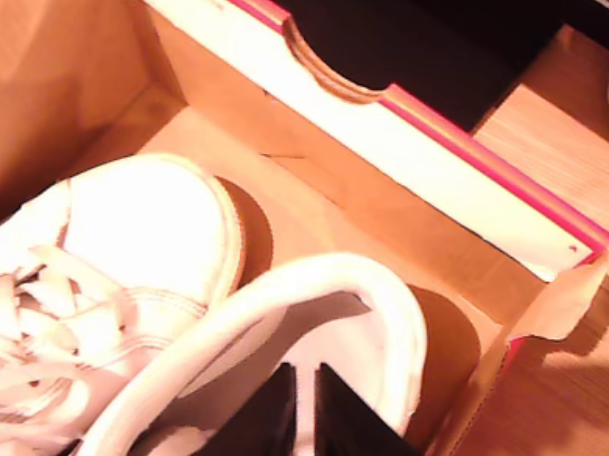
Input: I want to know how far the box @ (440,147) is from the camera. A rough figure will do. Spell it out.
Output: twenty-two centimetres
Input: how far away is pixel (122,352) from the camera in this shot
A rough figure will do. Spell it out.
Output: twenty-five centimetres
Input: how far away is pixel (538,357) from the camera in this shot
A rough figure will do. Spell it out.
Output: thirty-one centimetres
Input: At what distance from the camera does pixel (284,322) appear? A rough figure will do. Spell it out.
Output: thirty centimetres
